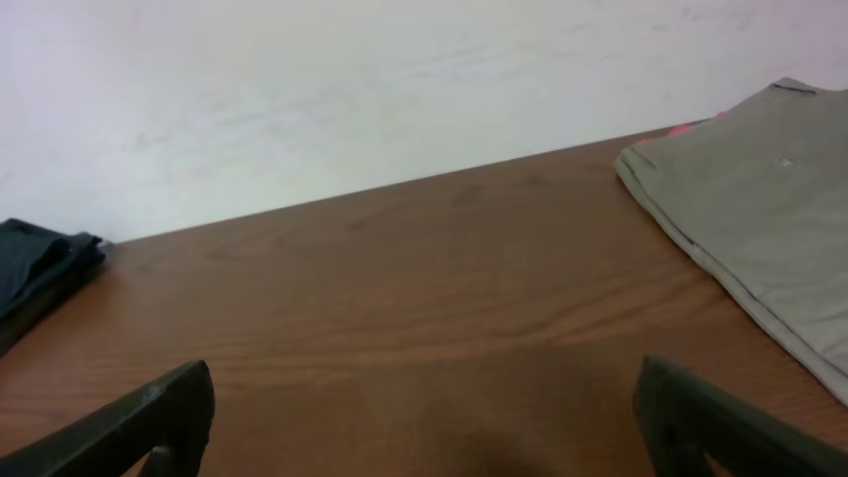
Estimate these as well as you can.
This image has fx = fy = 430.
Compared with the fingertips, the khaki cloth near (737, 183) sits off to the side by 29.1 cm right.
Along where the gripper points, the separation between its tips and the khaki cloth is 30.9 cm.
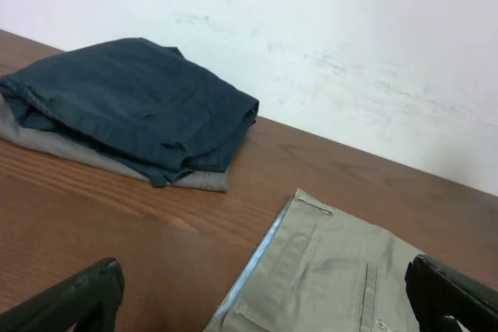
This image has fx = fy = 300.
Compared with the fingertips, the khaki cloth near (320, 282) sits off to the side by 5.5 cm right.
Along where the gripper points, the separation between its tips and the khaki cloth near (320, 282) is 14.5 cm.
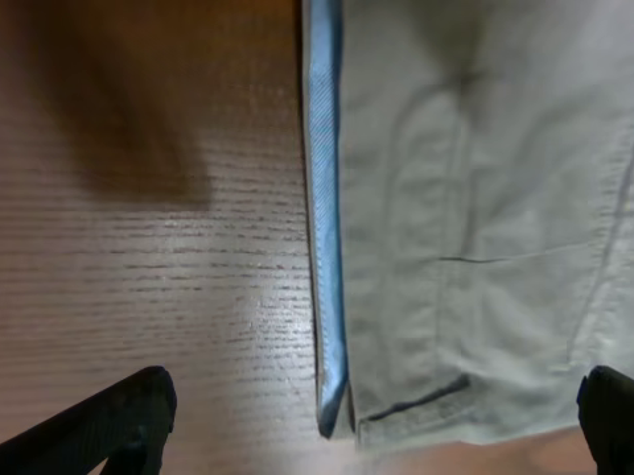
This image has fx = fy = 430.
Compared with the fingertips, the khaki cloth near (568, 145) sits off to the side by 7.1 cm right.
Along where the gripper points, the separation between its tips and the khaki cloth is 8.7 cm.
